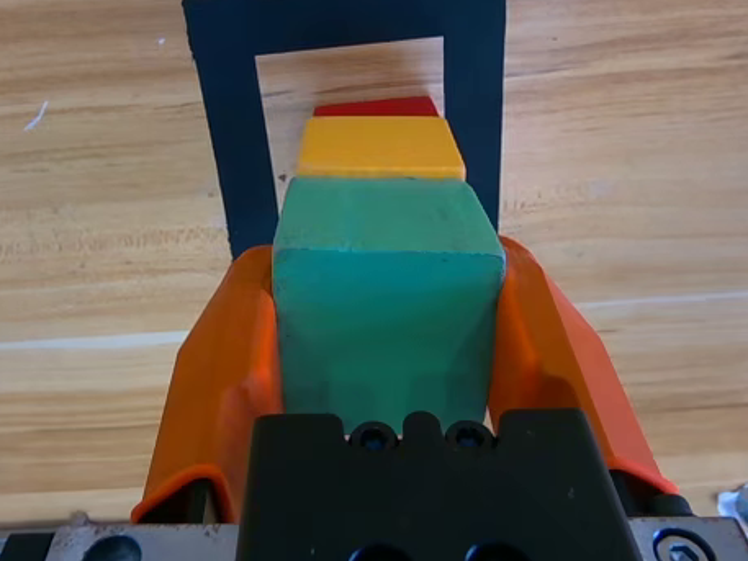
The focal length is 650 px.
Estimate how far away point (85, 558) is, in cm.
7.4
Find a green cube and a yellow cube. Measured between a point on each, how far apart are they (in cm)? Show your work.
Green cube: pixel (387, 298), depth ~ 11.9 cm
Yellow cube: pixel (375, 148), depth ~ 15.6 cm
Offset across the image ~ 3.2 cm
Depth offset = 15.6 - 11.9 = 3.7 cm
Distance = sqrt(offset across the image**2 + depth offset**2) = sqrt(3.2**2 + 3.7**2) = 4.9 cm
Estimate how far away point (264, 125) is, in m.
0.225
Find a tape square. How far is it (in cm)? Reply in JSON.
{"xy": [226, 126], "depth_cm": 22.5}
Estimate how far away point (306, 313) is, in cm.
12.1
